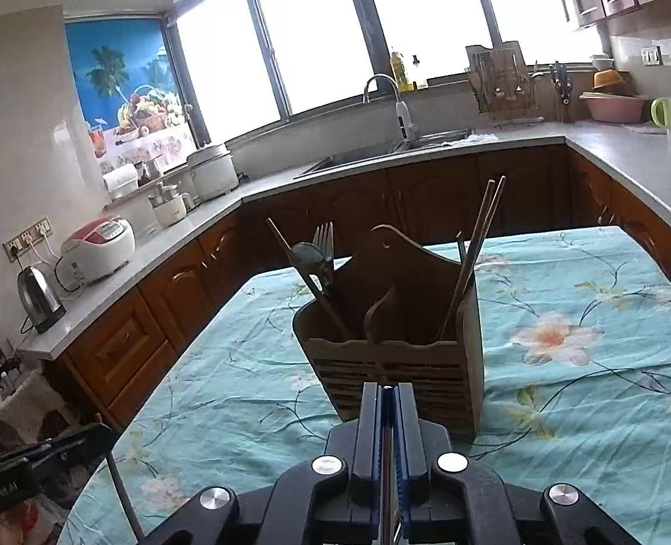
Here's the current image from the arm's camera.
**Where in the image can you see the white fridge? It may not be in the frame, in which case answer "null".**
null

